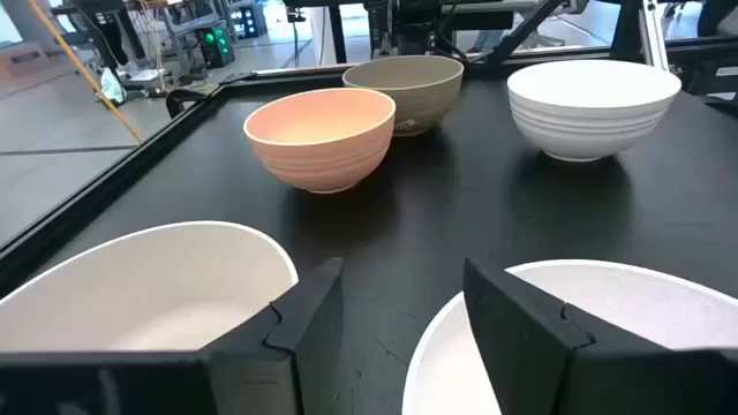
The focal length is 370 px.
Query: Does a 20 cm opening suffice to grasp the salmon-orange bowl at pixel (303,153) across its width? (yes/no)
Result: Yes
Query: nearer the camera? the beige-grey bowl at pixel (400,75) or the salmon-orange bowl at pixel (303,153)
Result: salmon-orange bowl
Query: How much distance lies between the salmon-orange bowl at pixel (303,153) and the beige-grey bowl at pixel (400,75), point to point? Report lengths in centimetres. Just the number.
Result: 29.0
